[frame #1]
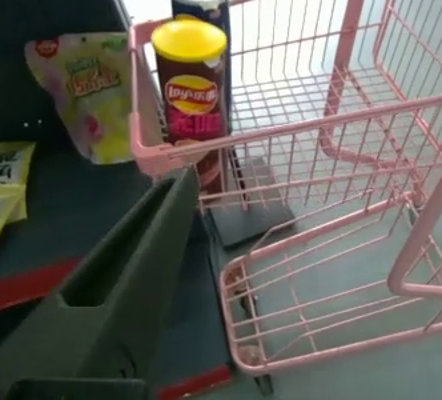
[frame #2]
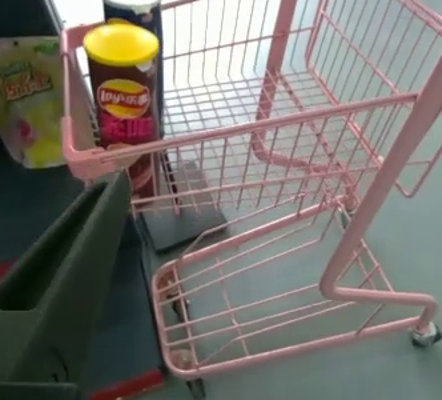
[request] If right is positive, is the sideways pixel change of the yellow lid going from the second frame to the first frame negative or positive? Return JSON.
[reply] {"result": "positive"}
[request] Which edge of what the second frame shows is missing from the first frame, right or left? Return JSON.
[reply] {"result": "right"}
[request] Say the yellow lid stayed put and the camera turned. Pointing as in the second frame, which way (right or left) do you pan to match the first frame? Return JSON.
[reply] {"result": "left"}
